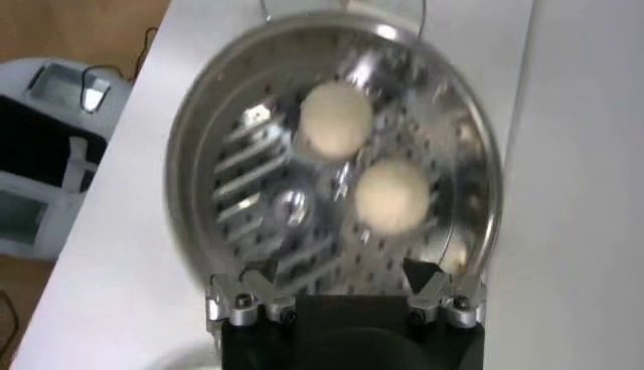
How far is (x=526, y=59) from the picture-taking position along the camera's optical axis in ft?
1.943

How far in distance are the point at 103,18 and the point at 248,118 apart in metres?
1.310

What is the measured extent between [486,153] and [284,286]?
23.4 cm

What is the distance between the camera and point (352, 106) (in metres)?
0.322

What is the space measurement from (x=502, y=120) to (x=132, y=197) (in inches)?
23.62

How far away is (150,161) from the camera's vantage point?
1.528ft

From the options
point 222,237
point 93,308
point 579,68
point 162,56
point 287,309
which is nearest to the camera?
point 287,309

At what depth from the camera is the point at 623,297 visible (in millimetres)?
541

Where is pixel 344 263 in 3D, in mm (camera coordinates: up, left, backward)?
(-81, -20, -344)

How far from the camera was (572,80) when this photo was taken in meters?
0.599

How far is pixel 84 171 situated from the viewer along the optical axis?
0.905m

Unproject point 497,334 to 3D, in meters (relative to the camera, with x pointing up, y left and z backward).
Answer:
(-0.225, -0.261, -0.497)

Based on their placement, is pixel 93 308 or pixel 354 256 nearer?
pixel 354 256

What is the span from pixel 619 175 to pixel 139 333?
0.808 metres

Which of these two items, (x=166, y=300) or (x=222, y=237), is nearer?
(x=222, y=237)

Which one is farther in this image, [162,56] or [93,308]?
[162,56]

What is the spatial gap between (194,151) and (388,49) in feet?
0.715

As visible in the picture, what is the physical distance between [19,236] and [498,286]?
3.826 ft

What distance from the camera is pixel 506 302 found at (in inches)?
20.11

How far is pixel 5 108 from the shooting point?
76.2 centimetres

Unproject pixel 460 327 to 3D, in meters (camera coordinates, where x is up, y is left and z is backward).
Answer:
(-0.062, -0.059, -0.143)

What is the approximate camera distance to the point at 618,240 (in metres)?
0.558

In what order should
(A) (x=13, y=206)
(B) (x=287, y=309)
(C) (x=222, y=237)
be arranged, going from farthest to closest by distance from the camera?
1. (A) (x=13, y=206)
2. (C) (x=222, y=237)
3. (B) (x=287, y=309)
